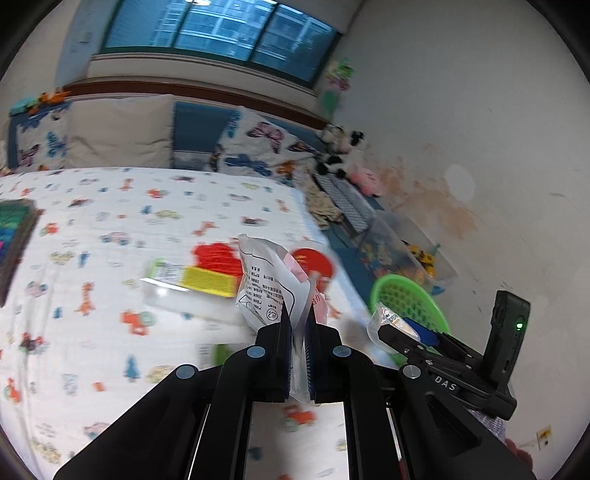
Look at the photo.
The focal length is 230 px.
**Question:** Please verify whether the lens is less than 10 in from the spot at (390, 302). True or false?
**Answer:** False

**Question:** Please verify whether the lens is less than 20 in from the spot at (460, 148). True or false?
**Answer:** False

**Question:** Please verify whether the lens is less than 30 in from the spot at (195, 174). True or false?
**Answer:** True

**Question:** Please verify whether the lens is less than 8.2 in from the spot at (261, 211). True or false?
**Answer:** False

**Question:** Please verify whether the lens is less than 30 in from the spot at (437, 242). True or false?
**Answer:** False

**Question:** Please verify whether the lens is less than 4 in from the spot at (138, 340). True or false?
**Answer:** False

